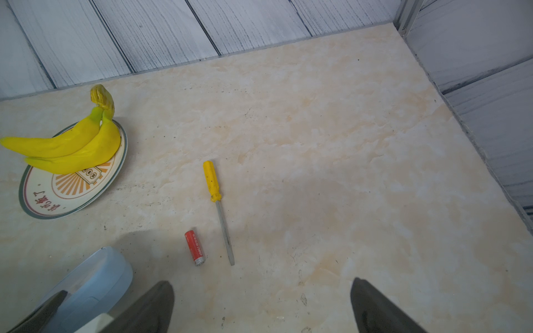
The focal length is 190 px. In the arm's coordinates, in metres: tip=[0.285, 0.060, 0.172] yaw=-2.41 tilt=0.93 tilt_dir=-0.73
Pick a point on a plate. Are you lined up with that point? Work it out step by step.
Plate: at (52, 196)
Going straight down, the gripper lands at: (282, 279)
Offset right in the image ≈ -0.399 m
Offset up in the image ≈ 0.117 m
Image right, in the arm's axes = (cos(yaw), sin(yaw)) = (cos(-2.41), sin(-2.41)) = (-0.744, -0.668)
Image up, in the arm's axes = (-sin(yaw), cos(yaw)) = (0.668, -0.744)
Move = offset right * image right + offset up * image up = -0.399 * (-0.744, -0.668) + 0.117 * (0.668, -0.744) = (0.375, 0.179) m
Goal = tip + move = (0.285, 0.060) + (0.375, 0.179) = (0.660, 0.239) m
Length of the move = sqrt(0.375^2 + 0.179^2) = 0.416 m
Lined up (within 0.02 m)? 0.416 >= 0.02, so no
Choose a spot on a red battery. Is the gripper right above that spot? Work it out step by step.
Red battery: at (193, 243)
Going straight down, the gripper lands at: (282, 279)
Offset right in the image ≈ -0.123 m
Offset up in the image ≈ 0.041 m
Image right, in the arm's axes = (cos(yaw), sin(yaw)) = (cos(-2.41), sin(-2.41)) = (-0.744, -0.668)
Image up, in the arm's axes = (-sin(yaw), cos(yaw)) = (0.668, -0.744)
Move = offset right * image right + offset up * image up = -0.123 * (-0.744, -0.668) + 0.041 * (0.668, -0.744) = (0.119, 0.052) m
Goal = tip + move = (0.285, 0.060) + (0.119, 0.052) = (0.404, 0.112) m
Length of the move = sqrt(0.119^2 + 0.052^2) = 0.130 m
Lined up (within 0.02 m)? 0.130 >= 0.02, so no
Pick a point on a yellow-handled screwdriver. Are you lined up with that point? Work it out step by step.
Yellow-handled screwdriver: at (211, 181)
Going straight down, the gripper lands at: (282, 279)
Offset right in the image ≈ -0.105 m
Offset up in the image ≈ 0.128 m
Image right, in the arm's axes = (cos(yaw), sin(yaw)) = (cos(-2.41), sin(-2.41)) = (-0.744, -0.668)
Image up, in the arm's axes = (-sin(yaw), cos(yaw)) = (0.668, -0.744)
Move = offset right * image right + offset up * image up = -0.105 * (-0.744, -0.668) + 0.128 * (0.668, -0.744) = (0.164, -0.025) m
Goal = tip + move = (0.285, 0.060) + (0.164, -0.025) = (0.449, 0.035) m
Length of the move = sqrt(0.164^2 + (-0.025)^2) = 0.166 m
Lined up (within 0.02 m)? 0.166 >= 0.02, so no
